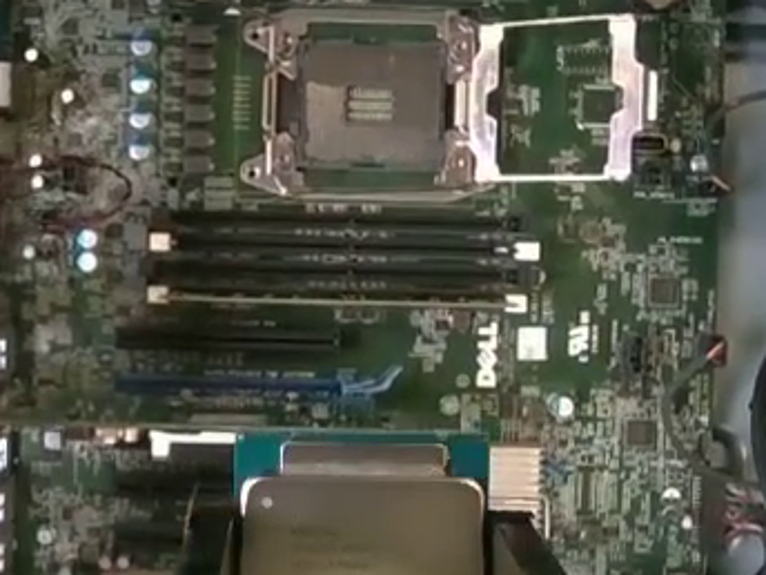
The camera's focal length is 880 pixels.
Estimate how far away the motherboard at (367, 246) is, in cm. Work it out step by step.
Physical span ≈ 28.9 cm
Edges: (5, 251), (713, 242)
Apparent span = sqrt((713 - 5)^2 + (251 - 242)^2) = 708 px
Depth = focal length * physical span / apparent span = 880 * 28.9 / 708 = 35.9 cm
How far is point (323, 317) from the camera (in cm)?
36.0
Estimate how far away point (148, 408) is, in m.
0.310
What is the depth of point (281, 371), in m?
0.362
